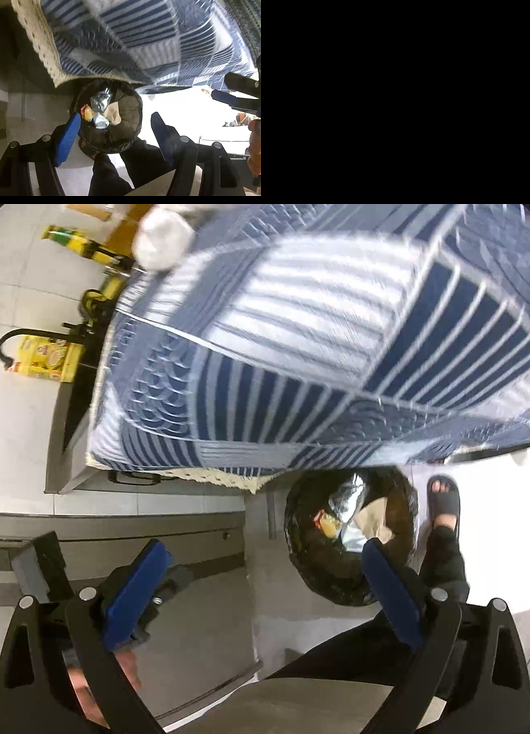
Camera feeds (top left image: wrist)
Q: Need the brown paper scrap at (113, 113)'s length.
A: 83 millimeters.
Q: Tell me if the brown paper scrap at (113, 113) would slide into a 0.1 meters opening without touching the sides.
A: Yes.
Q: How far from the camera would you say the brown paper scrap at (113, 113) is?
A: 463 millimeters.
